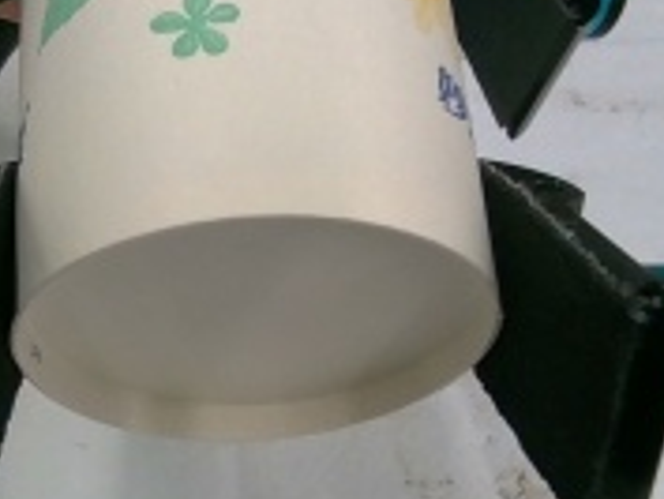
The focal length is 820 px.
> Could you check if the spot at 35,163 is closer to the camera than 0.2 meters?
yes
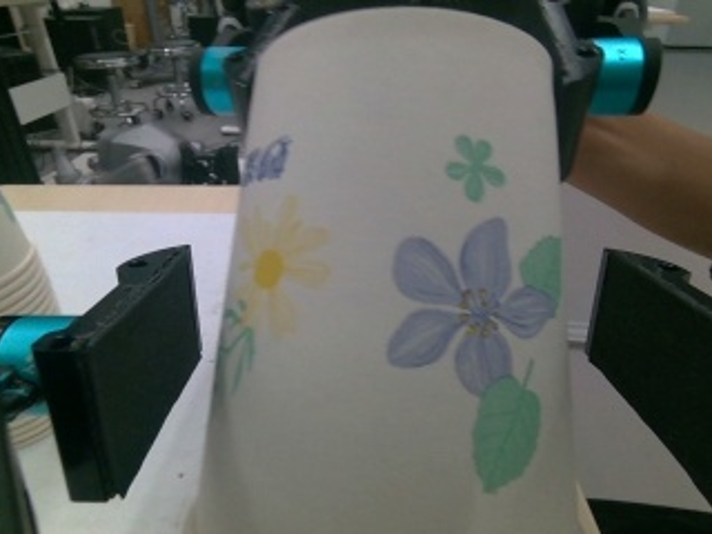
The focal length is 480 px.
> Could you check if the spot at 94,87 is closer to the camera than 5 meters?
yes
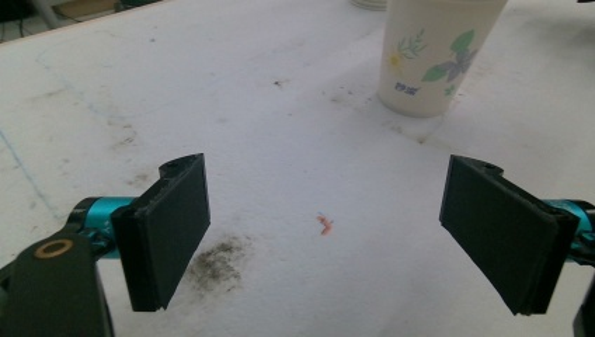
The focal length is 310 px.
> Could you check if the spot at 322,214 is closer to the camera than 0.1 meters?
no
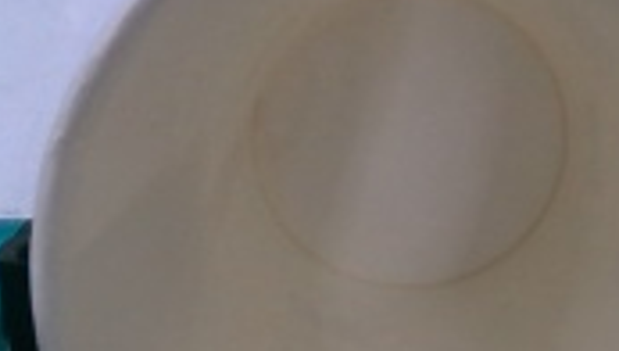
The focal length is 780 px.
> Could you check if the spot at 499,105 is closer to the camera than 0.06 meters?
no
